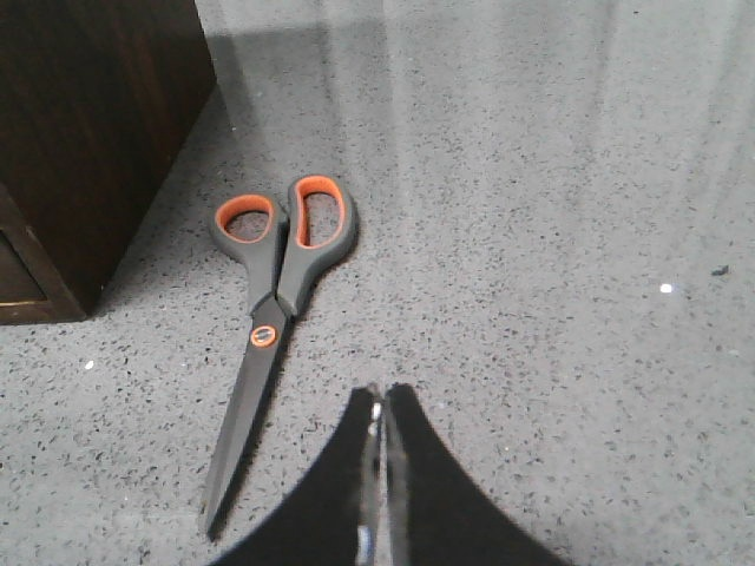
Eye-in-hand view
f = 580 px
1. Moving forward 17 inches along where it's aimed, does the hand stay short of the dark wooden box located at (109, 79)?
Nope.
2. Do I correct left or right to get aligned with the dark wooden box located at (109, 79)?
left
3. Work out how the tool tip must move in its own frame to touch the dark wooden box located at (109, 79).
Left: 5.3 inches, up: 2.3 inches, forward: 8.4 inches.
